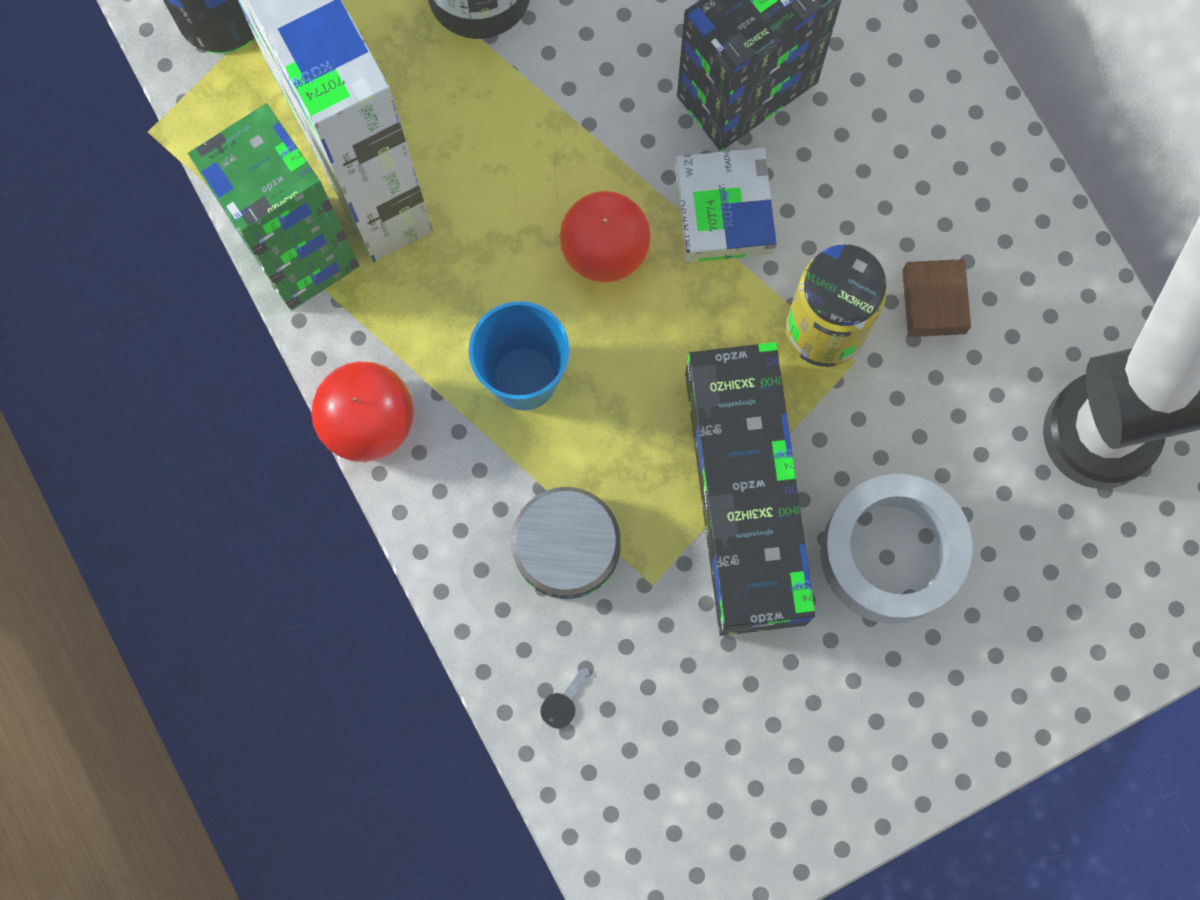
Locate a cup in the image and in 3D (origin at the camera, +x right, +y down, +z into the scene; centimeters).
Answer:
(519, 353), at (-6.5, -7.8, 149.2)

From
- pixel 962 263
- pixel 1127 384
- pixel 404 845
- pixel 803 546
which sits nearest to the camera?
pixel 1127 384

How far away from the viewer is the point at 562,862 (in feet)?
4.656

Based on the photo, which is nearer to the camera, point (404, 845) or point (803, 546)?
point (803, 546)

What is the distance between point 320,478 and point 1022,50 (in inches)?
36.14

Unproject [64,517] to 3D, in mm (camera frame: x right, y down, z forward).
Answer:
(-603, 76, 2081)

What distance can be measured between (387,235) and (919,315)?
1.406 feet

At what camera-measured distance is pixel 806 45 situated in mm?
1425

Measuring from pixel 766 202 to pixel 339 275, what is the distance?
1.149 ft

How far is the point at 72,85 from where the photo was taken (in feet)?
7.152

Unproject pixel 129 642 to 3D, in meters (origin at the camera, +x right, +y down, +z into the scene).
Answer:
(-0.522, 0.214, 2.053)

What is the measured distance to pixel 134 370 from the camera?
6.933 feet

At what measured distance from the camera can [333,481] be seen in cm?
208.7

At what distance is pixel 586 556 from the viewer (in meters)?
1.429

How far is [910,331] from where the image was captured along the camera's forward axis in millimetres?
1483

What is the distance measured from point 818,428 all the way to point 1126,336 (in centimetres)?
26.2

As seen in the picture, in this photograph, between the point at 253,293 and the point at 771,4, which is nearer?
the point at 771,4

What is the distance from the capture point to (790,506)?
1.398 meters
